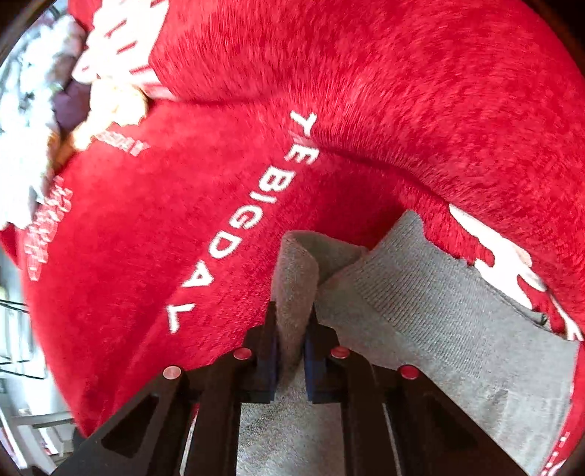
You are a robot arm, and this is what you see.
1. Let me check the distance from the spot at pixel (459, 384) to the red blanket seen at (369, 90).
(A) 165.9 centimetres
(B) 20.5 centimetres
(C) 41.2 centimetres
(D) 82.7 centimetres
(B)
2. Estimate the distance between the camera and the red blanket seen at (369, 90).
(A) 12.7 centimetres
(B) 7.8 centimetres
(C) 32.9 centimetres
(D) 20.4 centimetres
(A)
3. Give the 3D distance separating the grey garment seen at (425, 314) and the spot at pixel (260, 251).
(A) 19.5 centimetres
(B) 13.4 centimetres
(B)
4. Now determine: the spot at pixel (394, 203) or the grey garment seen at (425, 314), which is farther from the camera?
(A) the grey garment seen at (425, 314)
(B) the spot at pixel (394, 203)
(B)
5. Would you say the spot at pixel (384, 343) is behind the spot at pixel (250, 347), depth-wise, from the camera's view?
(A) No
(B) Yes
(B)
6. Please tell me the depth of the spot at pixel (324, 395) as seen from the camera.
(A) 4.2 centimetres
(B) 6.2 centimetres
(B)
